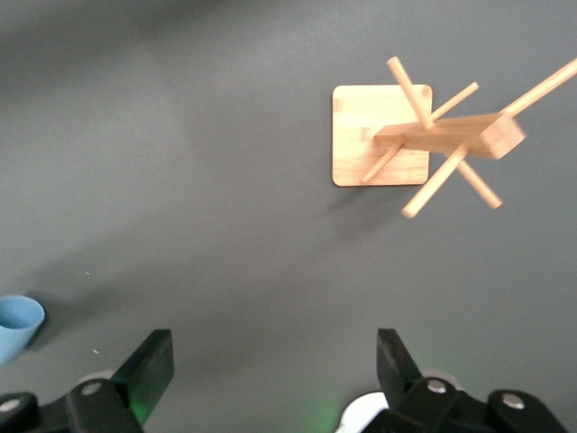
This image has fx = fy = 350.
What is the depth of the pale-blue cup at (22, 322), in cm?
63.5
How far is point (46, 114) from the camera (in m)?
0.568
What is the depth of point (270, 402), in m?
0.682
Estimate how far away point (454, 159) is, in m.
0.286
